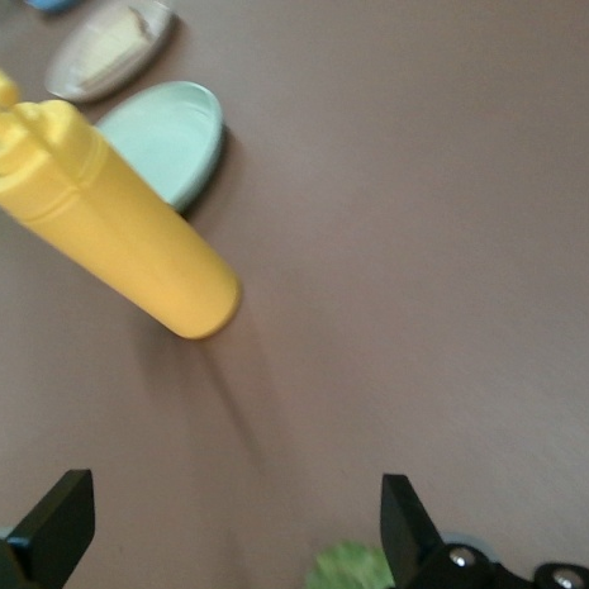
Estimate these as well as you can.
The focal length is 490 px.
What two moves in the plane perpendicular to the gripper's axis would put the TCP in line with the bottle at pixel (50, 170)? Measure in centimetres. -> Left: 9.2 centimetres, then up: 11.4 centimetres
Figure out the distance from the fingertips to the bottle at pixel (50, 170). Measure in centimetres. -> Approx. 16.4 centimetres
